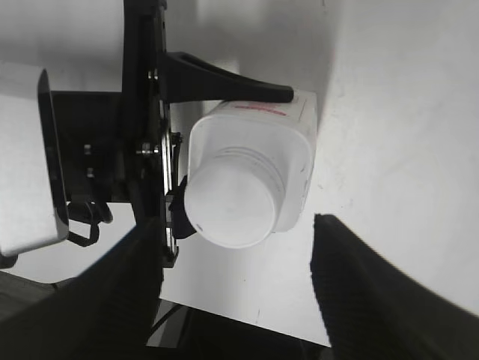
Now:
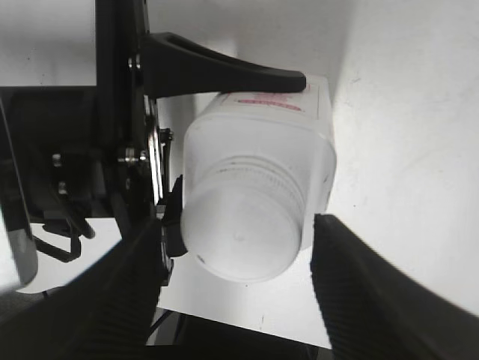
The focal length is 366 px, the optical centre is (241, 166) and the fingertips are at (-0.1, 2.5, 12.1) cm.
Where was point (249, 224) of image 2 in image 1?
[237, 198]
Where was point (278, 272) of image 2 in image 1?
[260, 239]
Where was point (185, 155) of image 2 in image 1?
[190, 148]
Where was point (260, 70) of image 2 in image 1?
[256, 84]
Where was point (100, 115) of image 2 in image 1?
[123, 114]
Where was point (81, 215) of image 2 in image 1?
[103, 200]
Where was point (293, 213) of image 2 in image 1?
[272, 190]
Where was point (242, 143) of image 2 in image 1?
[235, 138]
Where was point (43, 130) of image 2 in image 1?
[77, 124]
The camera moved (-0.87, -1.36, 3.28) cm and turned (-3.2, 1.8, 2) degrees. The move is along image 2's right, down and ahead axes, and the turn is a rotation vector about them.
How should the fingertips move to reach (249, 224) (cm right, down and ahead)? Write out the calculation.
Same point in image 1: (237, 198)
Lens distortion: small
Without the rotation = (237, 198) rotated by (3.2, -1.8, -2) degrees = (226, 178)
Disparity in y = 178 - 224 = -46 px
Pixels from centre = 178 - 166 = 12 px
Depth = (focal length × move down - pixels from centre × move ahead) / disparity = (366 × (-1.36) - 12 × 3.28) / (-46) = (-497.76 - 39.36) / (-46) = -537.12 / (-46) = 11.7 cm
Right of the camera = (x - centre x) × depth / focal length = (249 - 241) × 11.7 / 366 = 0.3 cm
Down from the camera = (y - centre y) × depth / focal length = (224 - 166) × 11.7 / 366 = 1.9 cm
From the fingertips = (right, down, depth) - fingertips = (0.3, 1.9, 11.7) - (-0.1, 2.5, 12.1) = (0.4, -0.6, -0.4) cm
Is that point where the fingertips would close? yes
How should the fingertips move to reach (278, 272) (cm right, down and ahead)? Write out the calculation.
Same point in image 1: (260, 239)
Lens distortion: small
Without the rotation = (260, 239) rotated by (3.2, -1.8, -2) degrees = (251, 217)
Disparity in y = 217 - 272 = -55 px
Pixels from centre = 217 - 166 = 51 px
Depth = (focal length × move down - pixels from centre × move ahead) / disparity = (366 × (-1.36) - 51 × 3.28) / (-55) = (-497.76 - 167.28) / (-55) = -665.04 / (-55) = 12.1 cm
Right of the camera = (x - centre x) × depth / focal length = (278 - 241) × 12.1 / 366 = 1.2 cm
Down from the camera = (y - centre y) × depth / focal length = (272 - 166) × 12.1 / 366 = 3.5 cm
From the fingertips = (right, down, depth) - fingertips = (1.2, 3.5, 12.1) - (-0.1, 2.5, 12.1) = (1.3, 1.0, 0.0) cm
Is that point where the fingertips would close? yes
